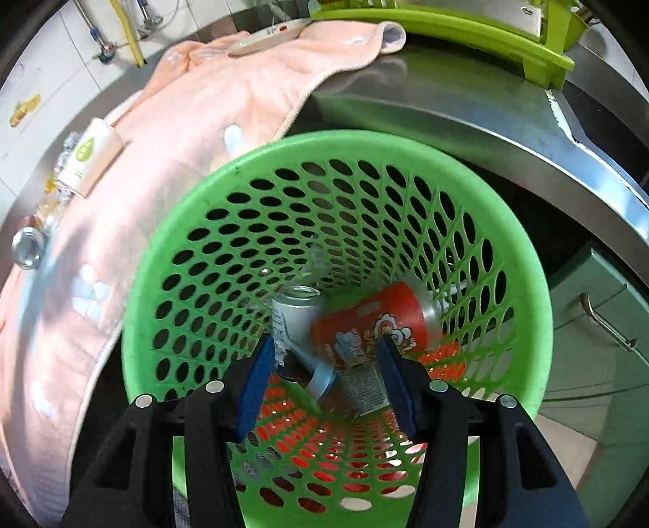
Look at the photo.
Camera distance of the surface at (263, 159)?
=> I'd estimate 184 millimetres.
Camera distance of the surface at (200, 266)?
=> I'd estimate 202 millimetres.
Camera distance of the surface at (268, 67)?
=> I'd estimate 196 millimetres.
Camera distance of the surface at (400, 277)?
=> I'd estimate 273 millimetres.
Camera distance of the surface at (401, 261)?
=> I'd estimate 256 millimetres.
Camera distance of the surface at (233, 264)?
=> I'd estimate 232 millimetres.
